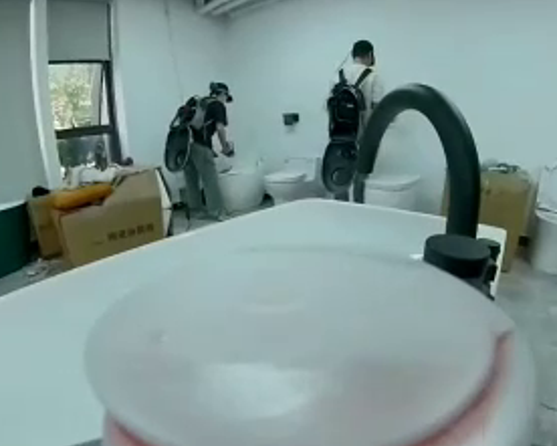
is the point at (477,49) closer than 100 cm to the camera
nope
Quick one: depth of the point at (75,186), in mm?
Depth: 1982 mm.
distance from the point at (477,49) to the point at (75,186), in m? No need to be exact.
~3.37 m
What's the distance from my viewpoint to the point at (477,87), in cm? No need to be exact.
Maybe 235 cm.
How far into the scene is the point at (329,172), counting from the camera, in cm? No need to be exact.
Roughly 252 cm from the viewpoint.
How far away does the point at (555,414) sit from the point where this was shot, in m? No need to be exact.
Approximately 0.71 m.
